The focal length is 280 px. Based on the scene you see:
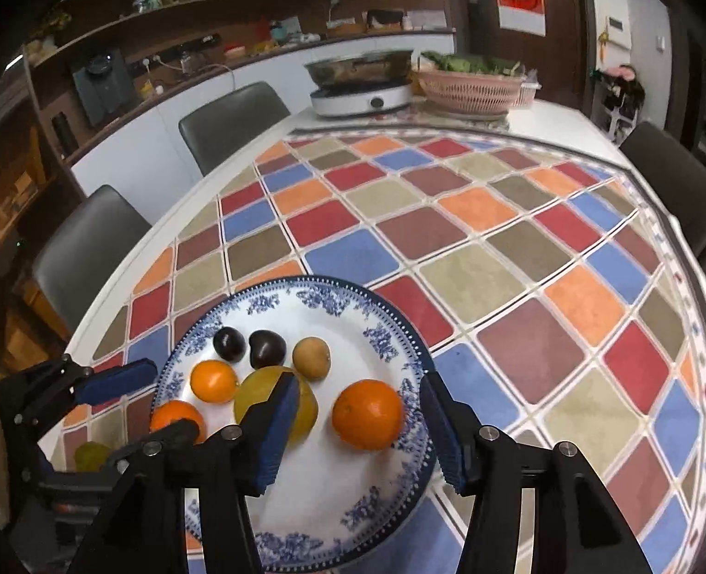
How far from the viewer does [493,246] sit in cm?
23.4

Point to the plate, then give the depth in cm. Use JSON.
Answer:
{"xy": [392, 349], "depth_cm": 17.7}

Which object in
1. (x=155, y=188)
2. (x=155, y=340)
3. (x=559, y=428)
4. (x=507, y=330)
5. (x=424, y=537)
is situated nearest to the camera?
(x=424, y=537)

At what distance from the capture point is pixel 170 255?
1.087ft

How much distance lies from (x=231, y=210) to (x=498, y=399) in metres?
0.384

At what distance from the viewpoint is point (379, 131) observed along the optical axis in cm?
47.0

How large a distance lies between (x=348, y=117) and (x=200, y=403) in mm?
616

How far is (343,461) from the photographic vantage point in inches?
5.58

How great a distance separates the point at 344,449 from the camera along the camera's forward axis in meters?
0.147

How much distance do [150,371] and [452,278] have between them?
0.753ft

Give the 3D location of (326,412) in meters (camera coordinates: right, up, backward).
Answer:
(-0.017, -0.078, -0.164)

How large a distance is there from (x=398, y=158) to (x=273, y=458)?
1.284 ft

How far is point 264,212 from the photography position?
0.342 meters

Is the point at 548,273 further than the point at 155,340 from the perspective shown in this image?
No

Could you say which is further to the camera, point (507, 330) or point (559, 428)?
point (507, 330)

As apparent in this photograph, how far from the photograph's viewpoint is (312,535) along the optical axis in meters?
0.109

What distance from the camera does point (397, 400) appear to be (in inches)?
5.31

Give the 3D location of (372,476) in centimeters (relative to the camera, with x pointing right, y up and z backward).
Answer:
(1.0, -10.3, -13.1)
